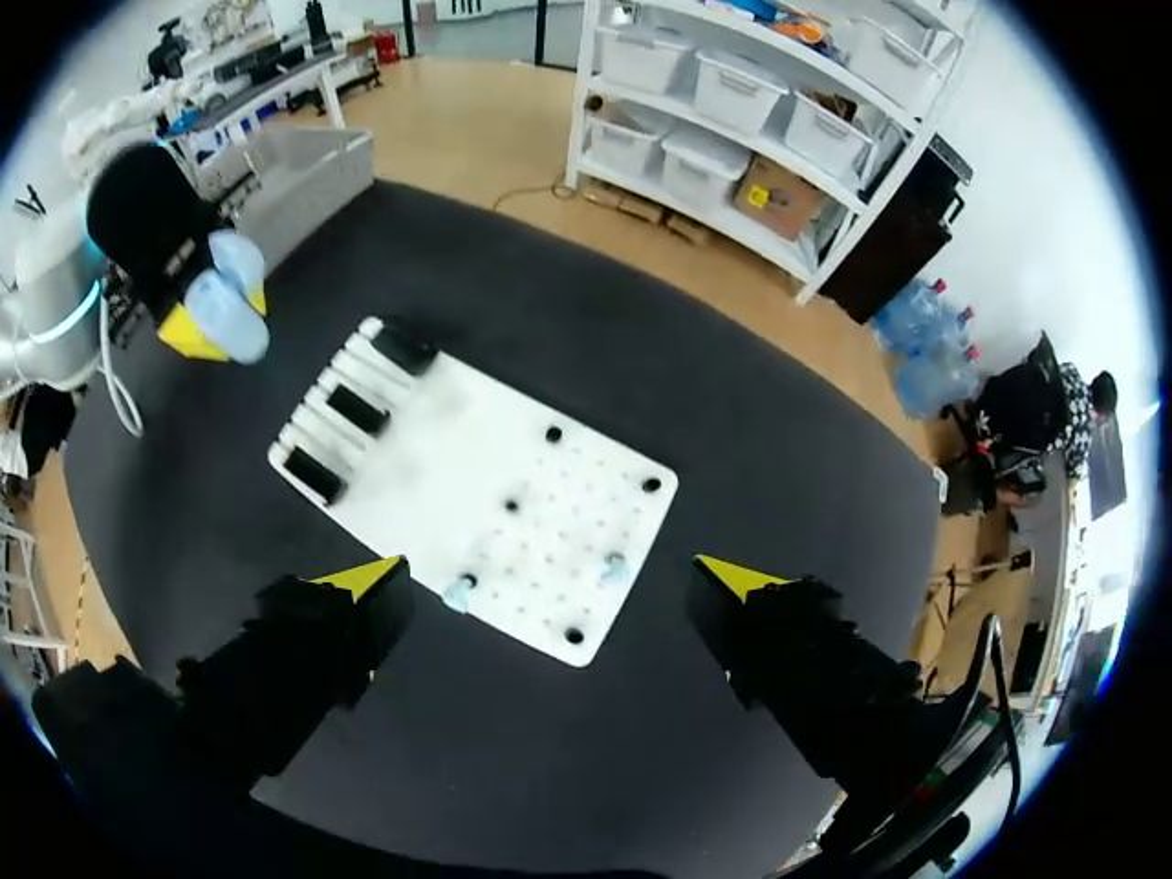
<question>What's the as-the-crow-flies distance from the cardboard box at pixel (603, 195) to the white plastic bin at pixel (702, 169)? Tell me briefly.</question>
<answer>Approximately 18.9 inches.</answer>
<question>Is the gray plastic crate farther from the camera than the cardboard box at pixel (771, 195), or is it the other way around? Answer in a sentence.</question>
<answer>The cardboard box is further away.</answer>
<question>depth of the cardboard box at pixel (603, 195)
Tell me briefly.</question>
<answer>Around 57.7 inches.</answer>
